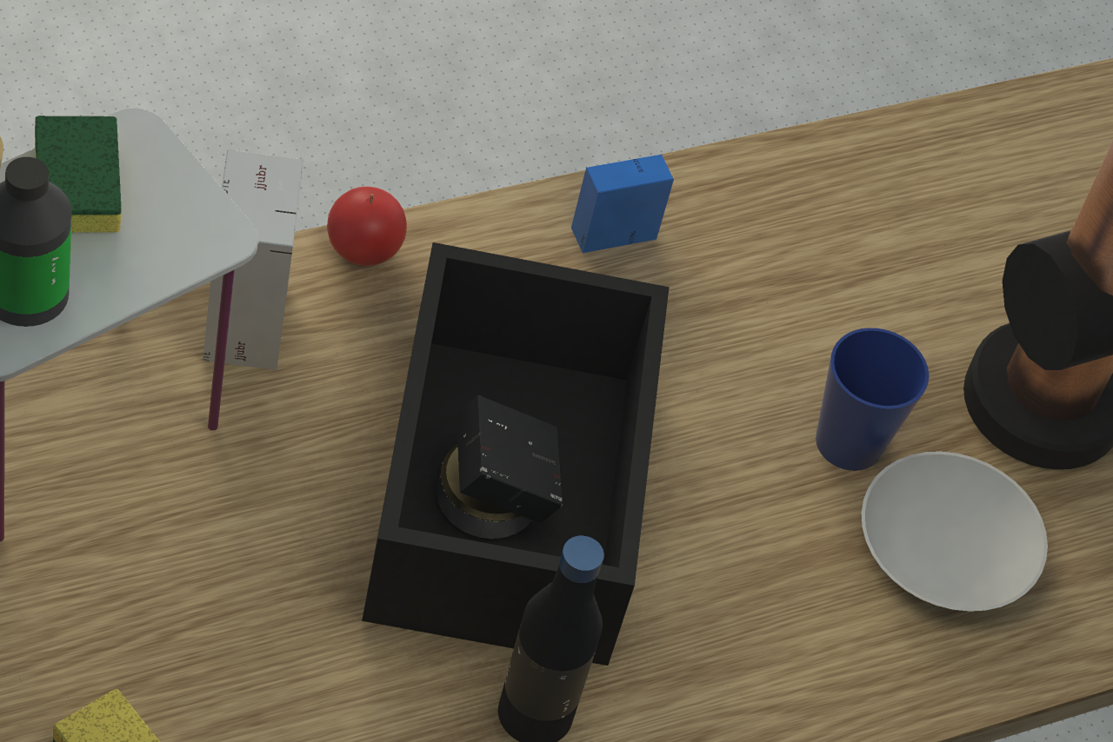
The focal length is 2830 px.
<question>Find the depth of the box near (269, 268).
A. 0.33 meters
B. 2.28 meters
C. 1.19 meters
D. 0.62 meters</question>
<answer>B</answer>
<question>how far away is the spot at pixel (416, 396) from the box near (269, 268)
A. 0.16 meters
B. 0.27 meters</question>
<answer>A</answer>
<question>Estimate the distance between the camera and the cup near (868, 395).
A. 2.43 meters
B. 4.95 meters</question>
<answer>A</answer>
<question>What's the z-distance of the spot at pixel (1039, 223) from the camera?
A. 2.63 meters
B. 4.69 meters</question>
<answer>A</answer>
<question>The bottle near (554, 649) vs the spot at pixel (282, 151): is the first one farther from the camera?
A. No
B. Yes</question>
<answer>A</answer>
